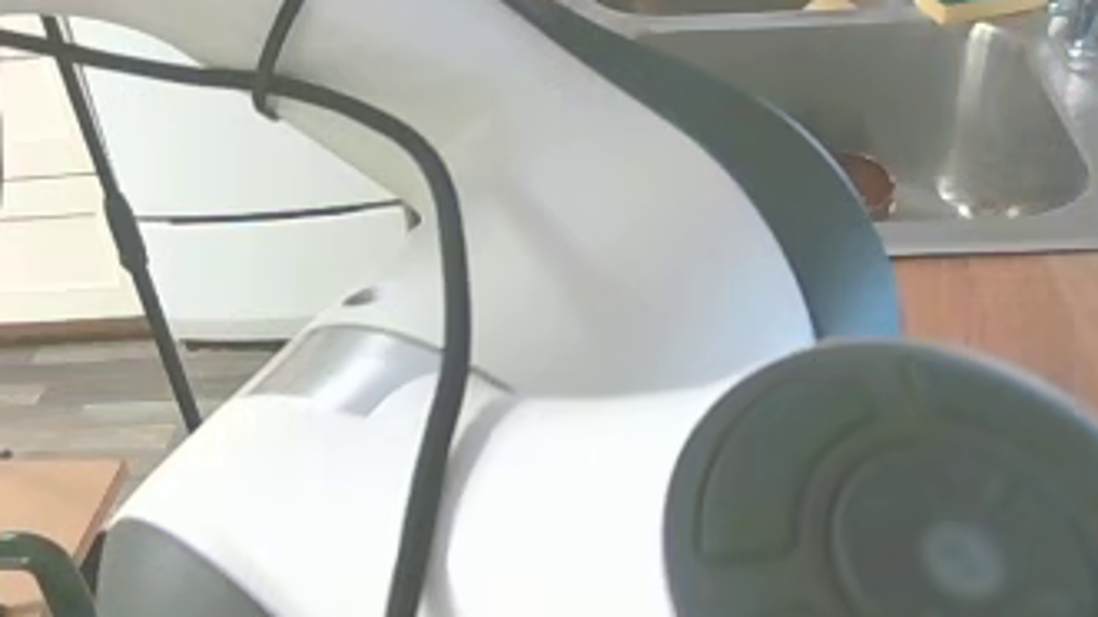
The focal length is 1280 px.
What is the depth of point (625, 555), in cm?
15.0
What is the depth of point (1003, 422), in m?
0.159
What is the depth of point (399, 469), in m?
0.186
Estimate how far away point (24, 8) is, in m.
0.290
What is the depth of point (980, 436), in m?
0.158
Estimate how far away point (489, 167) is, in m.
0.268
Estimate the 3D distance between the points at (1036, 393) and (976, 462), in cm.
1.7
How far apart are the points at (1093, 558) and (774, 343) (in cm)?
9.4
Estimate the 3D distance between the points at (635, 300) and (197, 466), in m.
0.079
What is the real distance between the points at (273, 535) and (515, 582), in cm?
4.4
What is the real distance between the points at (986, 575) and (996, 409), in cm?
2.4
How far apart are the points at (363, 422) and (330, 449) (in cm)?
0.7
